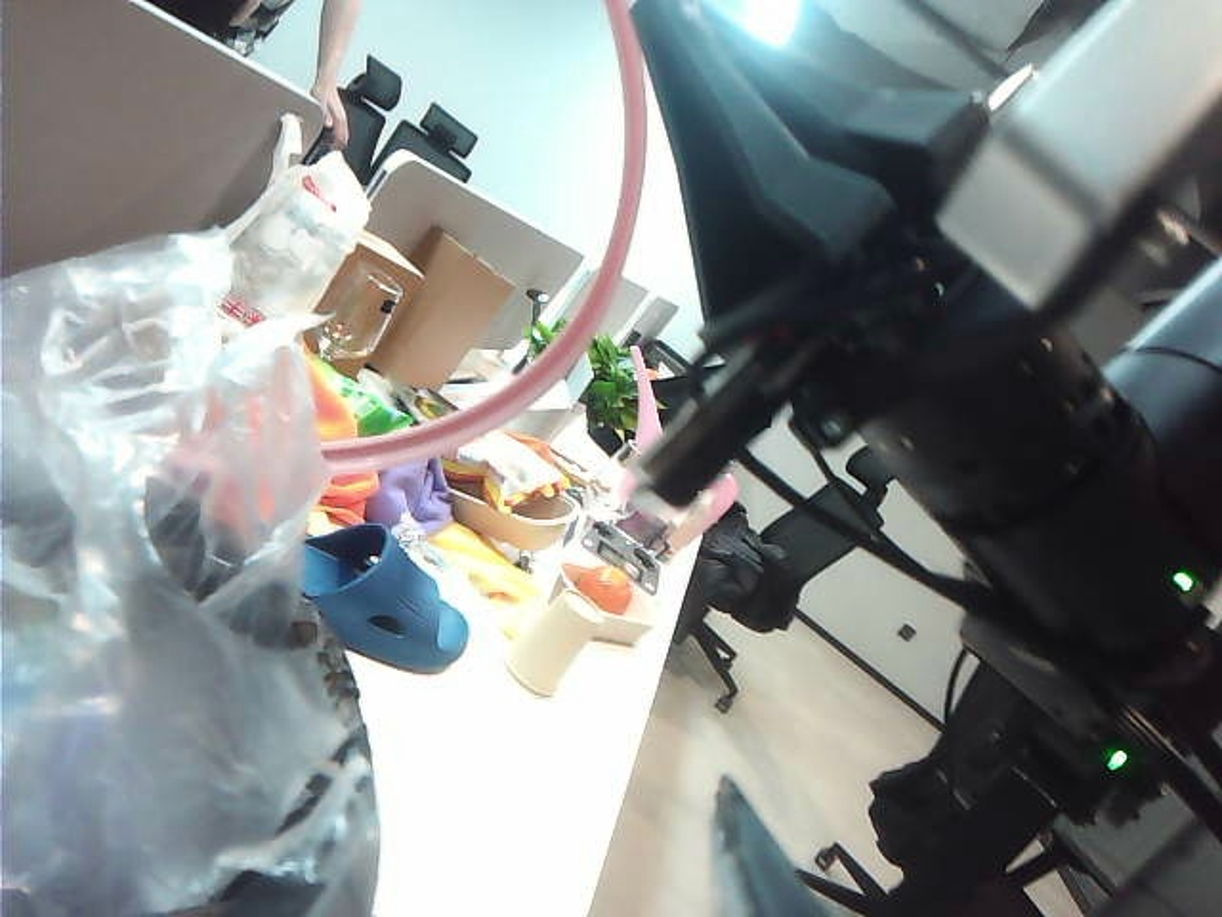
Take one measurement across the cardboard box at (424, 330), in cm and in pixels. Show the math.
True size ~ 22.9 cm
Endpoints: (395, 379), (472, 254)
Apparent size = sqrt((472 - 395)**2 + (379 - 254)**2) = 147 px
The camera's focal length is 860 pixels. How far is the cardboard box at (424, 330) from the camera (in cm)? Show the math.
Distance from the camera = focal length * true size / apparent size = 860 * 22.9 / 147 = 134.0 cm
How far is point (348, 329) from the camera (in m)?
1.03
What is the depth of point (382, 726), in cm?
70.6
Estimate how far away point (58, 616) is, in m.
0.15
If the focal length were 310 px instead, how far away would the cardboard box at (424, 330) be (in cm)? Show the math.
Distance from the camera = focal length * true size / apparent size = 310 * 22.9 / 147 = 48.3 cm
